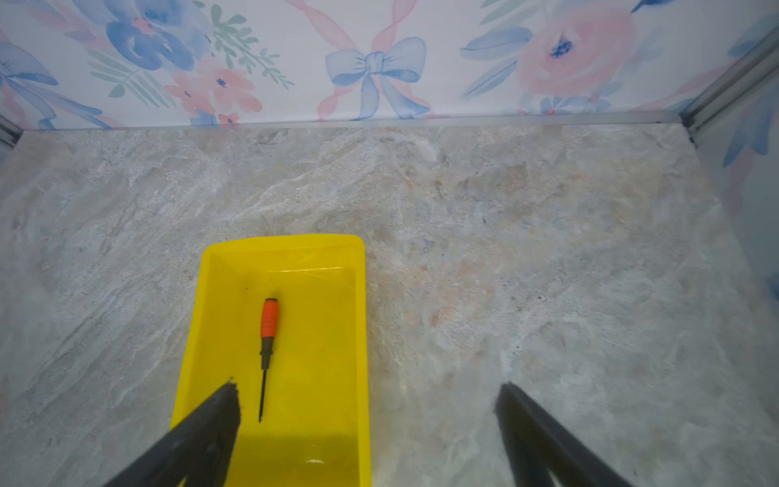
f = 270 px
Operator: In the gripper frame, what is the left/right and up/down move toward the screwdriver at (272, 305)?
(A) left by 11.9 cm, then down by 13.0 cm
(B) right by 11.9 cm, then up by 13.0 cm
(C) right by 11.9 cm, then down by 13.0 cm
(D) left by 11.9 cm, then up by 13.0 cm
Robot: A
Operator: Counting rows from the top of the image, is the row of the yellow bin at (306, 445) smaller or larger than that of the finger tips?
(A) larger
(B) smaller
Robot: A
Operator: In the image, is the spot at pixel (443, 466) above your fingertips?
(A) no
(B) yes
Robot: A
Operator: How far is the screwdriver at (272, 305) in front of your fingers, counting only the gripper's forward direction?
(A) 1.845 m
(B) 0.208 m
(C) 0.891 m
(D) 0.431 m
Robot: B
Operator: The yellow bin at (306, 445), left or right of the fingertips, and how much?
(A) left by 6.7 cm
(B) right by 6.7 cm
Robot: A
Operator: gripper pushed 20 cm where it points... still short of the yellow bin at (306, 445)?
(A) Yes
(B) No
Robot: B
